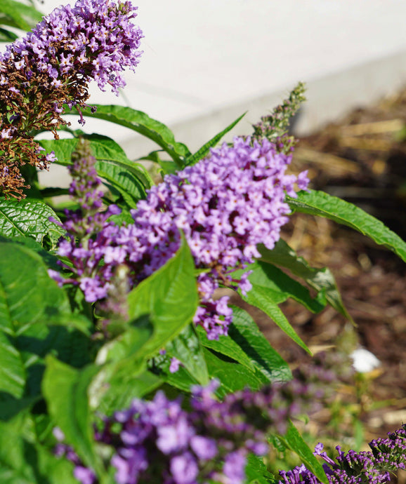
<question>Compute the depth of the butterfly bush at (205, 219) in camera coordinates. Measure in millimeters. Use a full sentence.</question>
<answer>From the lens, the butterfly bush at (205, 219) is about 331 mm away.</answer>
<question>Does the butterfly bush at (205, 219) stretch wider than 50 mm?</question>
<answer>yes</answer>
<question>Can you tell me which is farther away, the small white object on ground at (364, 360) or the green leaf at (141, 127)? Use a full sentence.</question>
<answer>Depth comparison of the small white object on ground at (364, 360) and the green leaf at (141, 127): the farther is the small white object on ground.</answer>
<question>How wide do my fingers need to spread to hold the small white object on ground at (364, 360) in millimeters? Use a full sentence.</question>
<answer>A gripper closing on the small white object on ground at (364, 360) needs an opening of about 25 mm.</answer>
